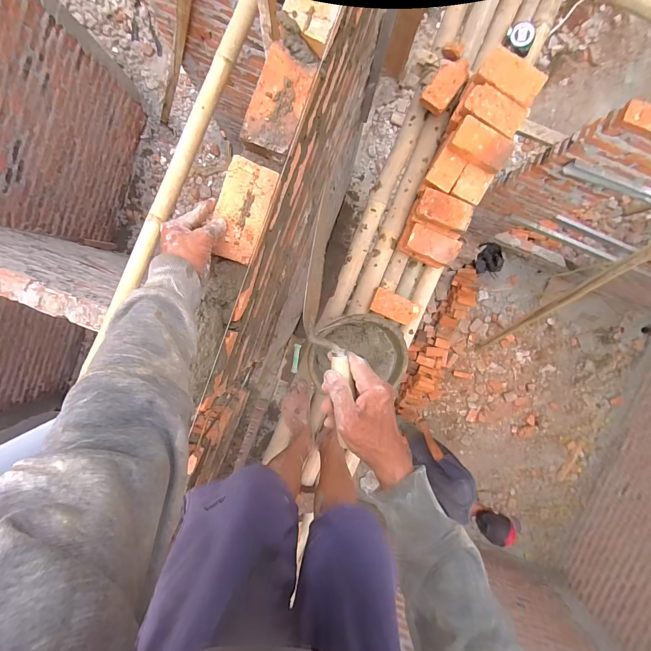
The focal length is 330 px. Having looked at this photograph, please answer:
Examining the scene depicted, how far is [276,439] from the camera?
1236 mm

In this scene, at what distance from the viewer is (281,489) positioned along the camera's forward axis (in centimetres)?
70.5

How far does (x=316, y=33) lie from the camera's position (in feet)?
1.680

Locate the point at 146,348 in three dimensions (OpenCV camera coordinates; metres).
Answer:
(-0.176, 0.022, 0.329)

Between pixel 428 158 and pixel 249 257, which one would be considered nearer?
pixel 249 257

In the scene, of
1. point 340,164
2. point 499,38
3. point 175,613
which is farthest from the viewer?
point 340,164

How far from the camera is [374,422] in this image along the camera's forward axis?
36.8cm

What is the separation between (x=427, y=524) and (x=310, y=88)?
2.005 ft

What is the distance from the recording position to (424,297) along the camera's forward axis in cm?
118.4

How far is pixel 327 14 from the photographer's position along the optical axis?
19.97 inches

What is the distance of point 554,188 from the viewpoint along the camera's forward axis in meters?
2.086

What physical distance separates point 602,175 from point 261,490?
84.39 inches

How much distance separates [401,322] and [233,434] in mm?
759

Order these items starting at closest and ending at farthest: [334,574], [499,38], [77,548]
[77,548]
[334,574]
[499,38]

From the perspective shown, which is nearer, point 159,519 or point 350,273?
point 159,519

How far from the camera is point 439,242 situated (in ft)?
3.419

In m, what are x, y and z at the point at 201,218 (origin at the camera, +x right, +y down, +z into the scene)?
(-0.189, -0.164, 0.510)

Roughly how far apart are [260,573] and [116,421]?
1.399ft

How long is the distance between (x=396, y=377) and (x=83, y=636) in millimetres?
946

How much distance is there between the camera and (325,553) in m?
0.645

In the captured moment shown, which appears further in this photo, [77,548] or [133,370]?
[133,370]

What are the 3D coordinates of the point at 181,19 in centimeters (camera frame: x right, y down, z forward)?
(-75.4, -159.7, 174.9)

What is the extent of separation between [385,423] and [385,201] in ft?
3.028
